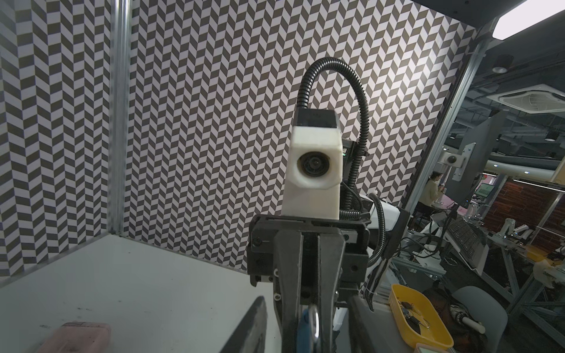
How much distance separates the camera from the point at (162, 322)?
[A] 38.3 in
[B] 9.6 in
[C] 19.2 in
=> [C] 19.2 in
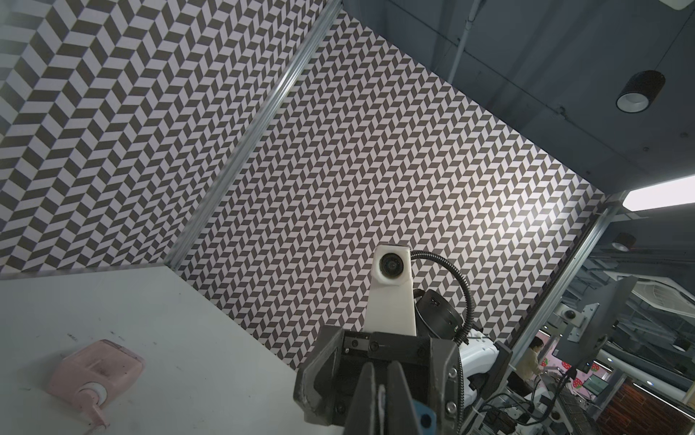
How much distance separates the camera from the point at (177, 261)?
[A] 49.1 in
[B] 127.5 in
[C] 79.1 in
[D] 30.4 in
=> [D] 30.4 in
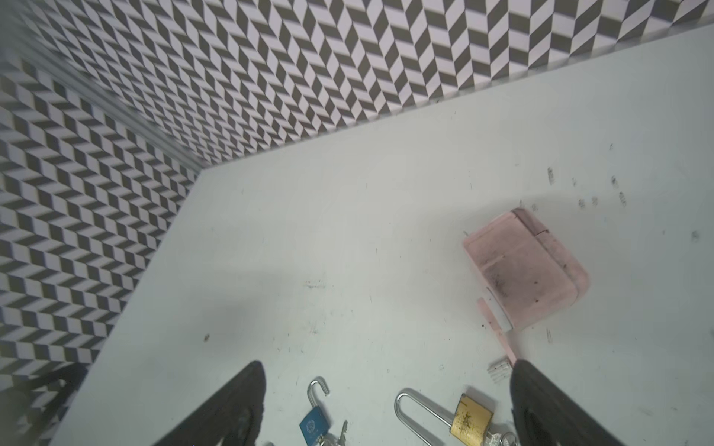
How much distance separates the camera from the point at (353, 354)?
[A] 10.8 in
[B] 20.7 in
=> [A] 10.8 in
